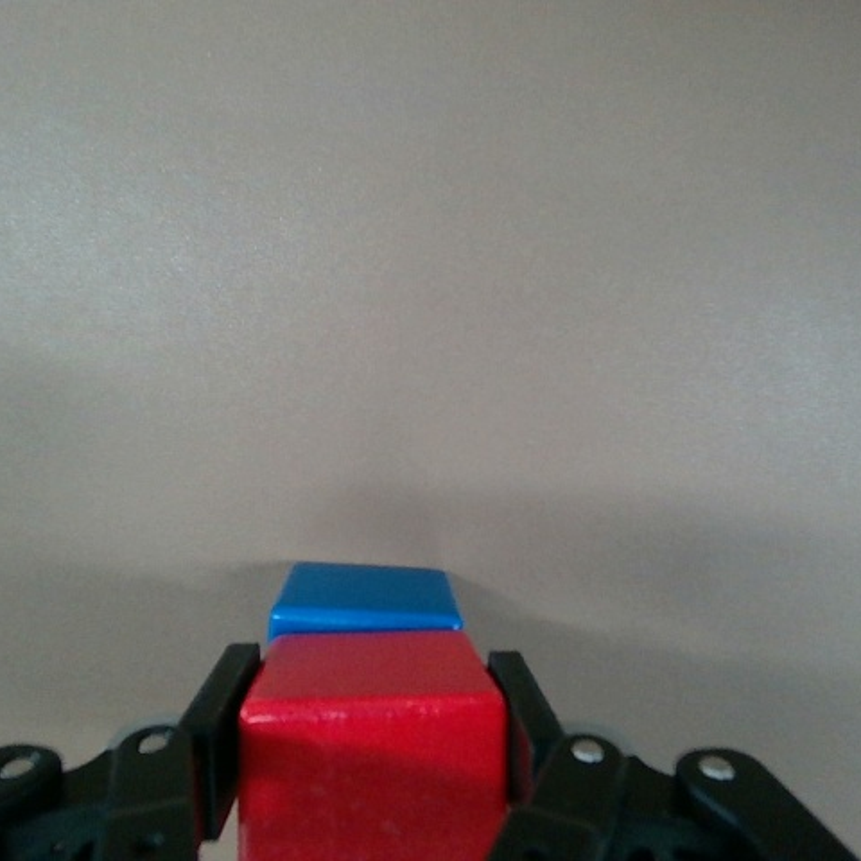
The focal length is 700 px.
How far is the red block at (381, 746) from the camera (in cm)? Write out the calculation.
Real span ≈ 5.0 cm
Opposite edges: (241, 746), (504, 746)
Span in the image = 504 - 241 = 263 px
Depth = focal length * real span / span in the image = 700 * 5.0 / 263 = 13.3 cm
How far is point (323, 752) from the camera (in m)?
0.13
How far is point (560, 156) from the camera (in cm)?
22.0
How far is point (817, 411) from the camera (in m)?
0.23
